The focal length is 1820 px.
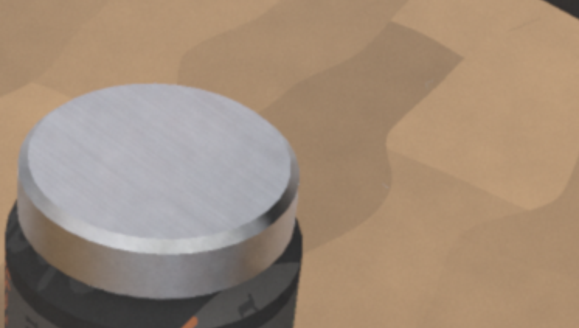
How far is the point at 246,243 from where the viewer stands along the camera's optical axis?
355 mm

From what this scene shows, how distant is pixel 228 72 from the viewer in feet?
2.21

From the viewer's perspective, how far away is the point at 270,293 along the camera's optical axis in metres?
0.37

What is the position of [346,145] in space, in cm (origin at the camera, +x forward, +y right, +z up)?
(64.2, 2.0, 0.7)

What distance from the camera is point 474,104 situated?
67.0cm

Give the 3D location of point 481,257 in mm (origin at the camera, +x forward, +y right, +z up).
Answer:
(598, 63, -31)

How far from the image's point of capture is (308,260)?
58.8 centimetres

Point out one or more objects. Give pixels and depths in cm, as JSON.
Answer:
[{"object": "jar", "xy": [148, 324], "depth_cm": 35.7}]

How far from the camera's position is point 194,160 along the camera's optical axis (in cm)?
37.0

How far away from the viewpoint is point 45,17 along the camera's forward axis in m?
0.69

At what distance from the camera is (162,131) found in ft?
1.24
